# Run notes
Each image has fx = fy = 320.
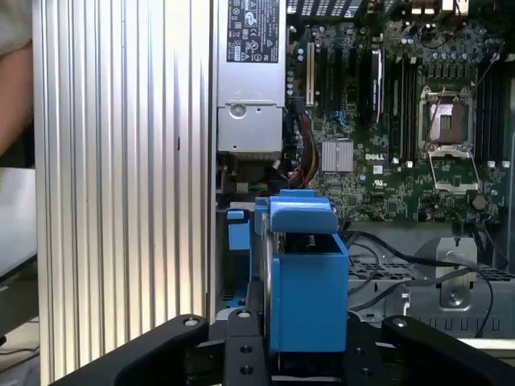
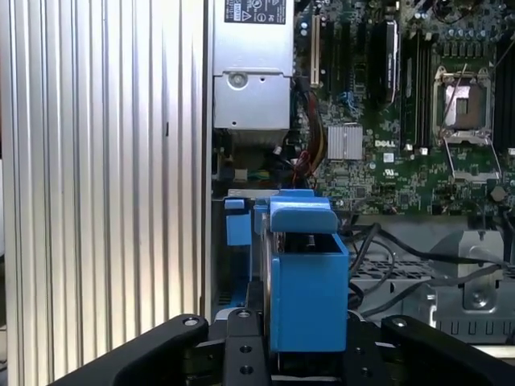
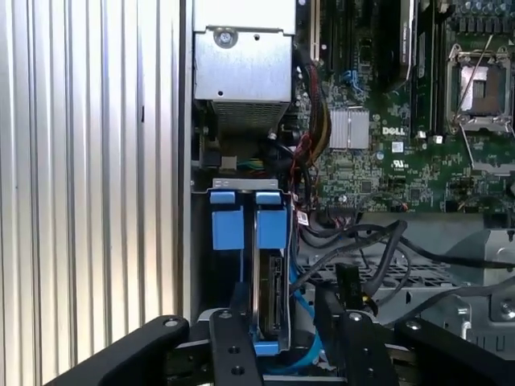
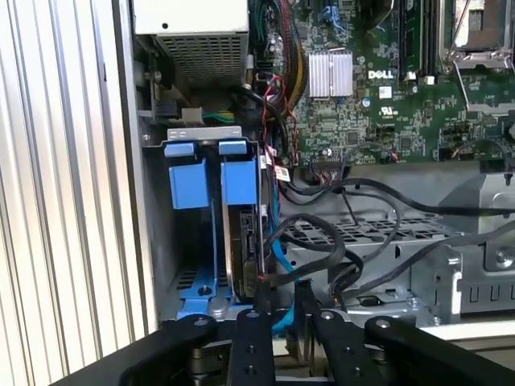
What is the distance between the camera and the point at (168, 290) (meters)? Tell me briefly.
About 0.236 m from the camera.
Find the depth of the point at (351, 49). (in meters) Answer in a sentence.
I'd estimate 0.322 m.
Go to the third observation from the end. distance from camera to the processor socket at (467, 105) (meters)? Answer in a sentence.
I'd estimate 0.415 m.
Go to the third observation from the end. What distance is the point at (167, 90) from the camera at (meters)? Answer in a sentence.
The camera is 0.418 m from the point at (167, 90).
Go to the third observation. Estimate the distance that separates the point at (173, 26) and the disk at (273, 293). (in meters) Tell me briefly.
Approximately 0.314 m.
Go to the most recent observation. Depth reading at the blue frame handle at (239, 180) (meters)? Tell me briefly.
Close to 0.194 m.
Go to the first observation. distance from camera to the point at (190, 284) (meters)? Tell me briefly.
Roughly 0.471 m.
